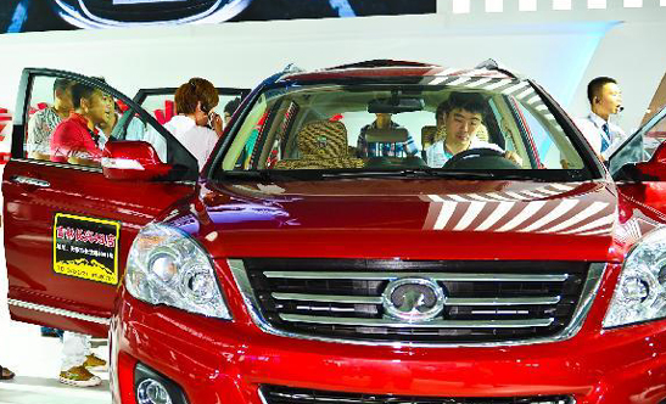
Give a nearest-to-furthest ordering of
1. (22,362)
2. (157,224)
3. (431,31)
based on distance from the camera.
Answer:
(157,224), (22,362), (431,31)

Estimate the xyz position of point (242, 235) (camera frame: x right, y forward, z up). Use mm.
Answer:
(-208, 2134, -77)

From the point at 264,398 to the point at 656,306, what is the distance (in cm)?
89

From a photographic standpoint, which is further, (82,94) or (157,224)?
(82,94)

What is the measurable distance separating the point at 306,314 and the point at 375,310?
0.51 feet

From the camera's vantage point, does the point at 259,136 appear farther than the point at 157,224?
Yes

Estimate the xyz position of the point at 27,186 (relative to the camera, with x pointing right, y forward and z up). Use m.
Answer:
(-1.21, 3.62, 0.06)

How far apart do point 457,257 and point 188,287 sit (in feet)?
2.04

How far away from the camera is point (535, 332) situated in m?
2.02

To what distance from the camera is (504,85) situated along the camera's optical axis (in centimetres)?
321

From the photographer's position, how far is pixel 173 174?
10.1ft

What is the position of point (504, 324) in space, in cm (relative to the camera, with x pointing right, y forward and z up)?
(37, 203, -27)

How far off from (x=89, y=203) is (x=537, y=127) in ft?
14.3

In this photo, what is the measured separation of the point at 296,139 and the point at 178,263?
4.42 ft

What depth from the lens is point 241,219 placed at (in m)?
2.24

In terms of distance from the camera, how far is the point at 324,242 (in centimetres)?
207

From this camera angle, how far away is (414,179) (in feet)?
8.80

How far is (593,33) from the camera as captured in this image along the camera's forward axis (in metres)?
7.04

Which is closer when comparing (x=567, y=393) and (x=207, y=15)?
(x=567, y=393)

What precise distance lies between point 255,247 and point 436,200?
538mm

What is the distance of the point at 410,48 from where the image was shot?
7.28m

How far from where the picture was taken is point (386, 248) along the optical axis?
205 centimetres

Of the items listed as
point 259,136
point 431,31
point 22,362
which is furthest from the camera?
point 431,31
